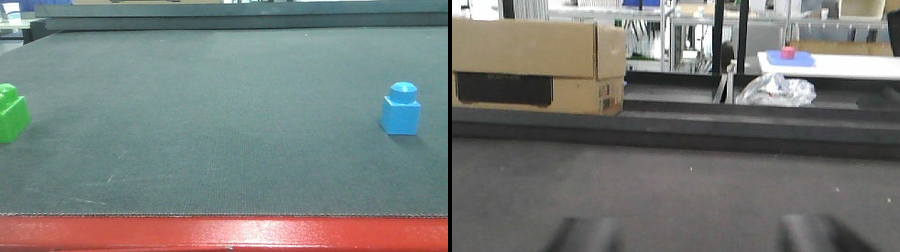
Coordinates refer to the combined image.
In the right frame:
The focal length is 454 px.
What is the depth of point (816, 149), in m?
1.067
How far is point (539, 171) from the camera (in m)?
0.953
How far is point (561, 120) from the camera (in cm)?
109.2
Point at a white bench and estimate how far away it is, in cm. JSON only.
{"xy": [878, 66], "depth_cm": 234.6}
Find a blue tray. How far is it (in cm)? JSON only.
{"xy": [802, 60], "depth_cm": 240.2}
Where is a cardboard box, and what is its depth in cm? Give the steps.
Position in the image: (516, 66)
Edge pixels: (515, 109), (518, 20)
Size in pixels = √((518 - 515)² + (109 - 20)²) = 89 px
Physical size ≈ 22.0 cm
Distance = focal length × physical size / size in pixels = 454 × 22.0 / 89 = 112.2 cm
